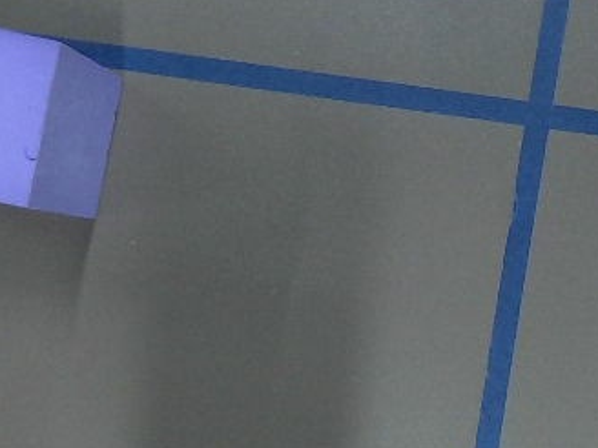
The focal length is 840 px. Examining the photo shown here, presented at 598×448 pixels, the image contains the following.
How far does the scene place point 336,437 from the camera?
345 millimetres

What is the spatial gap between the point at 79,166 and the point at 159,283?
0.06m

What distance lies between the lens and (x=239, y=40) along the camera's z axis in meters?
0.36

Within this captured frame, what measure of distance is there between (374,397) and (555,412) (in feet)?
0.24

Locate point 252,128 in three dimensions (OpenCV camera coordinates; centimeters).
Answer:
(-1.9, -3.9, 35.8)

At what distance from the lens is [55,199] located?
0.33 m

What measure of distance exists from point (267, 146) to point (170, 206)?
48 millimetres

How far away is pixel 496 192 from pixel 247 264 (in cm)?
10.8

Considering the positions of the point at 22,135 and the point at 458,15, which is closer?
the point at 22,135

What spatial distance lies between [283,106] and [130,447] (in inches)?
6.17

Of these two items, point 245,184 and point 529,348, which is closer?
point 529,348

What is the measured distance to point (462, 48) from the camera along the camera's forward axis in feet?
1.14

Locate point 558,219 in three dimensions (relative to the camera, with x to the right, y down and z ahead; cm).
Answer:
(10.6, -0.2, 33.6)

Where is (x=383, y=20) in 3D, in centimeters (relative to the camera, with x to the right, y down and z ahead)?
(3.5, -8.3, 35.2)

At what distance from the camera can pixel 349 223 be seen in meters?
0.35

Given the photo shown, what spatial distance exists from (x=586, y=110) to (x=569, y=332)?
91 mm

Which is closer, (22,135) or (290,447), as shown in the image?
(22,135)

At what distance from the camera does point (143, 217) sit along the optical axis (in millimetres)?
363

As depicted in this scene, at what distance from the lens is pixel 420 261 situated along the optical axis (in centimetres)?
34.4

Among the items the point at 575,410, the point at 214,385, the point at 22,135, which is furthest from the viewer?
the point at 214,385

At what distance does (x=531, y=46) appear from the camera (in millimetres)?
342

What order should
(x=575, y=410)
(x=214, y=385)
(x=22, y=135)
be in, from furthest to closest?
(x=214, y=385) → (x=575, y=410) → (x=22, y=135)

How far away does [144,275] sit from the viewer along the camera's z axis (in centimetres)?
36.1
